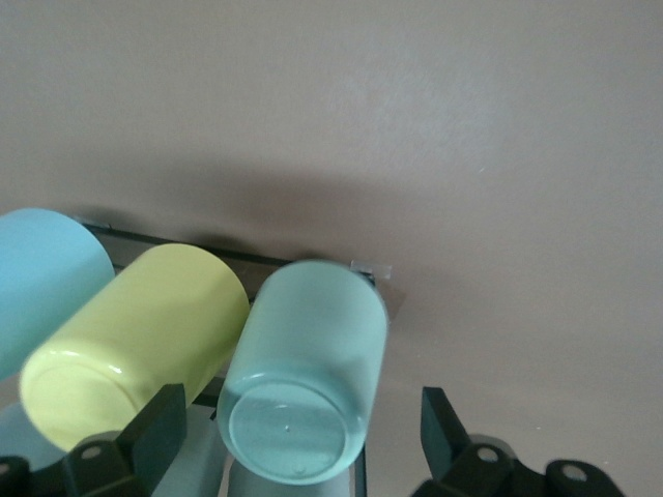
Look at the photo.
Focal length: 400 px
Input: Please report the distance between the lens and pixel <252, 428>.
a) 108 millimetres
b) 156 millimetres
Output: b
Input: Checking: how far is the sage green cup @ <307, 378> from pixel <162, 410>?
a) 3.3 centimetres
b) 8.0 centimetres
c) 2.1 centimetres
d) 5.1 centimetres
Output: d
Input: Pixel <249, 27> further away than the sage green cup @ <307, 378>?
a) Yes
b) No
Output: a
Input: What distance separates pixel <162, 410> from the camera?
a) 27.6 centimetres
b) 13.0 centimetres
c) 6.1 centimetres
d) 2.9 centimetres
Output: b
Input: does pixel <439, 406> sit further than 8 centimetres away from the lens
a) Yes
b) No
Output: a
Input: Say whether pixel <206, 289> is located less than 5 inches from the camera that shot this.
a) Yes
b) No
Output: b
